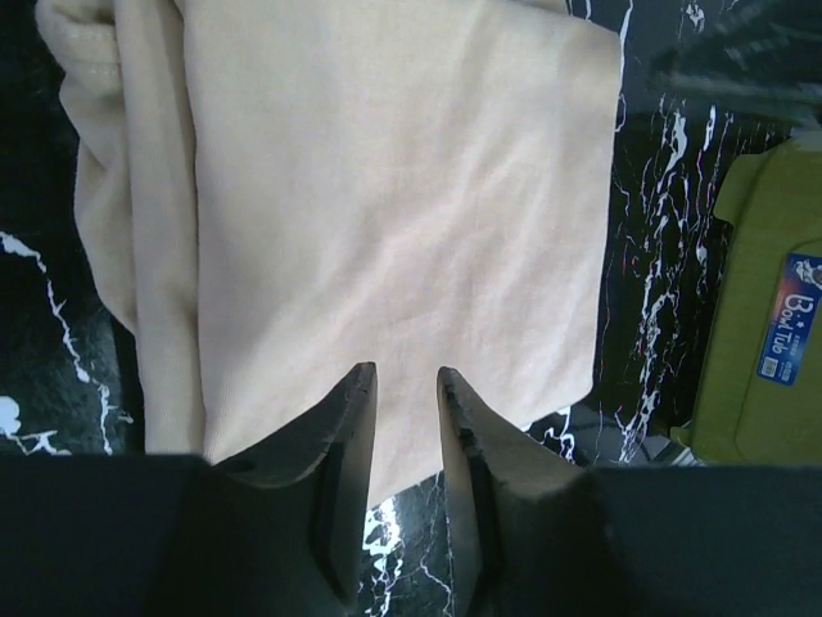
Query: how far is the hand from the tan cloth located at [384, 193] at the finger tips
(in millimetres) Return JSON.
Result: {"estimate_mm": 73}
